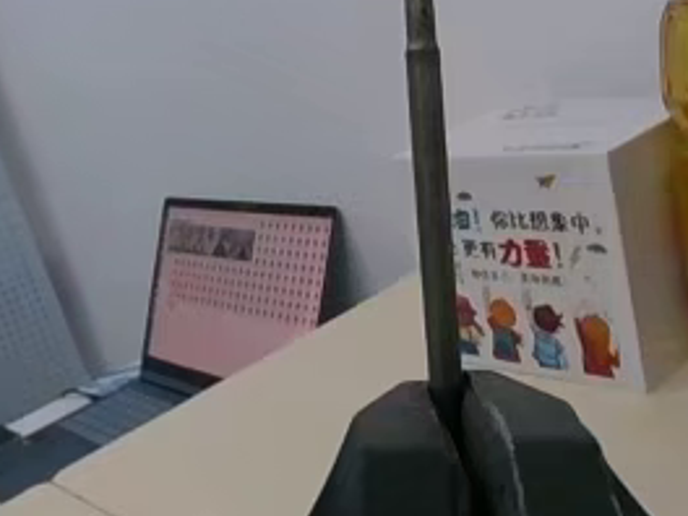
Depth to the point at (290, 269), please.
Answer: around 98.6 cm
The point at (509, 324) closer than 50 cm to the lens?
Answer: nope
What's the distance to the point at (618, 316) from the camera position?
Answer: around 57.3 cm
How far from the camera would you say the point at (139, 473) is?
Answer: around 65.5 cm
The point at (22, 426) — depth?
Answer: around 112.3 cm
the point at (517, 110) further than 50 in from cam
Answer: nope
